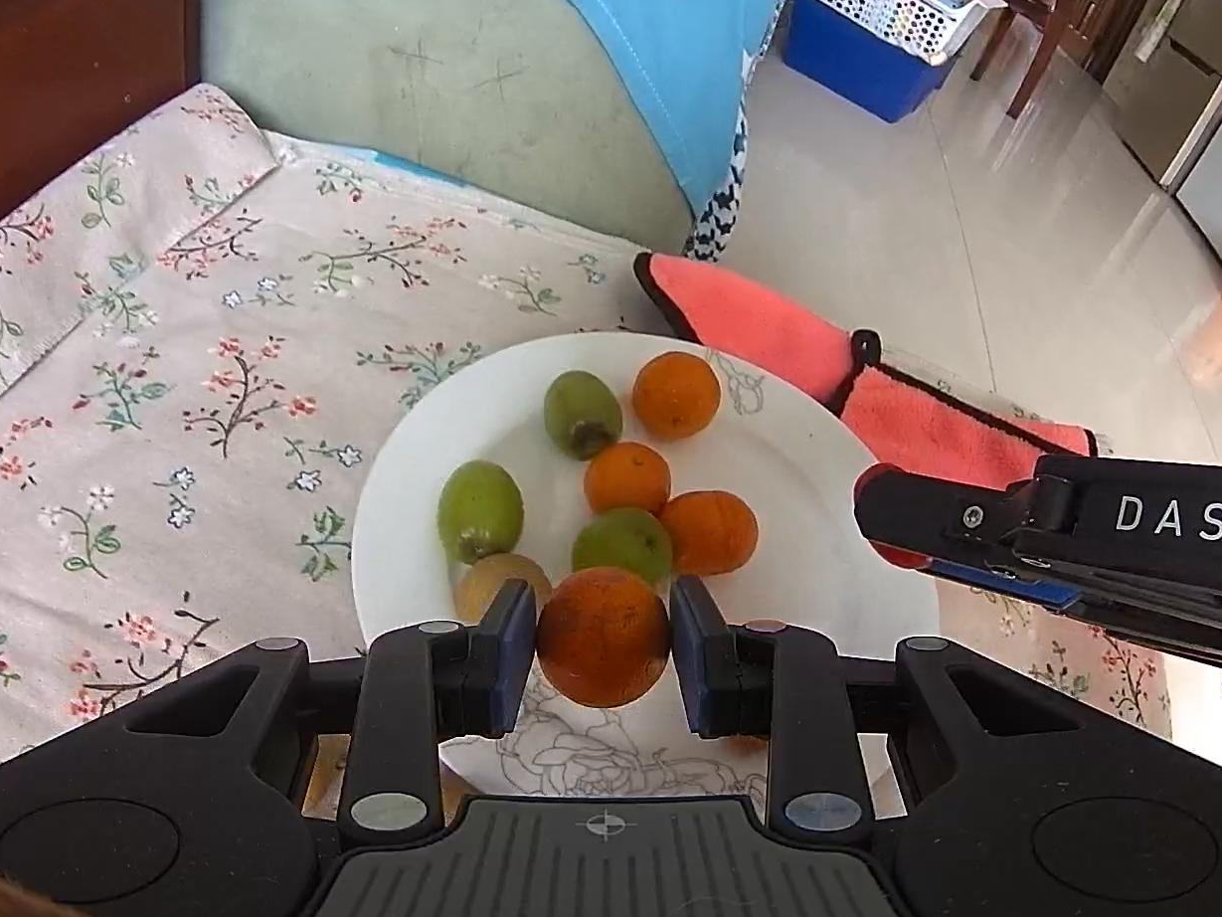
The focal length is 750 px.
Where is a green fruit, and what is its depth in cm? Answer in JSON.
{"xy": [583, 414], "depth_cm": 26.0}
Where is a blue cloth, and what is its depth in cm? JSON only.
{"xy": [682, 1], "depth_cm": 30.3}
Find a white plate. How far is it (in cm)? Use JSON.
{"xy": [776, 450], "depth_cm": 29.3}
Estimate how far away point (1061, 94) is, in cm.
267.0
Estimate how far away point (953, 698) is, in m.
0.08
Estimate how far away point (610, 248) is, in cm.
38.1
